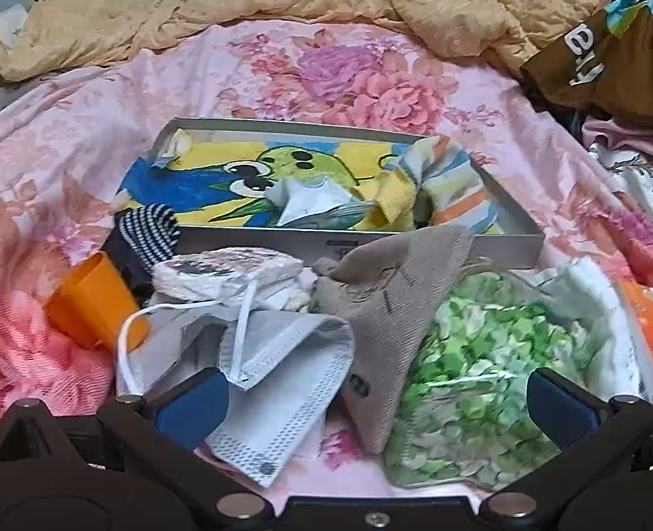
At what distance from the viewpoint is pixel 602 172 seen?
483mm

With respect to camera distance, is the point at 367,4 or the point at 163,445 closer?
the point at 163,445

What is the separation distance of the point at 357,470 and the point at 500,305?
0.434 feet

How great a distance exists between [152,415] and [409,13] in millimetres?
731

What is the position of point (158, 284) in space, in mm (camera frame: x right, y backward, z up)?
(-83, -218, -9)

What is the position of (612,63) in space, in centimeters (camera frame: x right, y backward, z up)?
(40.4, -52.7, 29.4)

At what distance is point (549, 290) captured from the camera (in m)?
0.260

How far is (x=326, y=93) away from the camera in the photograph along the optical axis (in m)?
0.616

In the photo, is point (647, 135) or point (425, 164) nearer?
point (425, 164)

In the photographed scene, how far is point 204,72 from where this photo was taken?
0.592 m

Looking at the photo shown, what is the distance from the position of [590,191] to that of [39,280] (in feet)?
1.701

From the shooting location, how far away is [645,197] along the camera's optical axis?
0.473 meters

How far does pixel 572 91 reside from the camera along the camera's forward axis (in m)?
0.604

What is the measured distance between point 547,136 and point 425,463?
484 mm

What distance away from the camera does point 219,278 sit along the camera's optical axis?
0.227 meters

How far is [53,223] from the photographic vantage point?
0.282m

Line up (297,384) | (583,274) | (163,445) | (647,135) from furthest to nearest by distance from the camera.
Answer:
(647,135)
(583,274)
(297,384)
(163,445)

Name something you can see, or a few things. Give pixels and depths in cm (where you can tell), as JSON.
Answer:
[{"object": "grey-brown cloth", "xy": [397, 304], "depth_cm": 19.5}, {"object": "grey face mask", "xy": [273, 366]}, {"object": "floral bedspread", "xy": [0, 267], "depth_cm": 21.8}]
